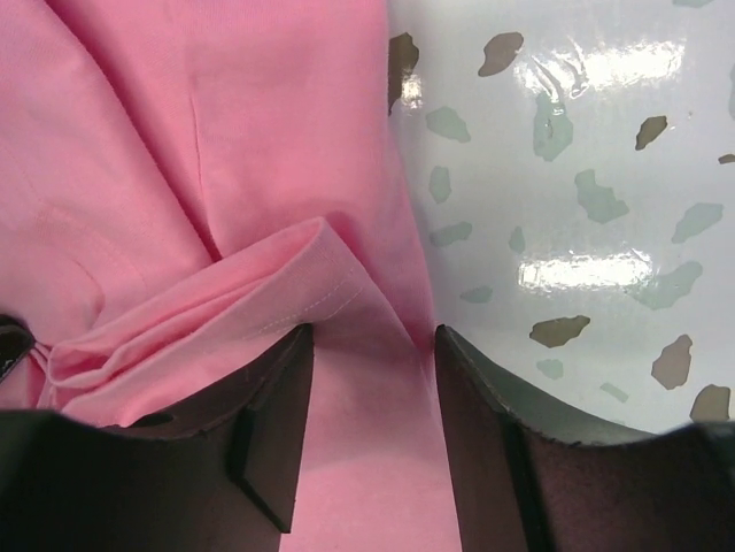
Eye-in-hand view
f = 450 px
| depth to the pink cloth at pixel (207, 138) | 14cm. |
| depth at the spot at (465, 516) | 10cm. |
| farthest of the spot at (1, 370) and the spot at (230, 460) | The spot at (1, 370). |
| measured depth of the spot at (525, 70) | 13cm. |
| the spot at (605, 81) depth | 13cm. |
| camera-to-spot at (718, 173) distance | 13cm. |
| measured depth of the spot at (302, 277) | 14cm. |
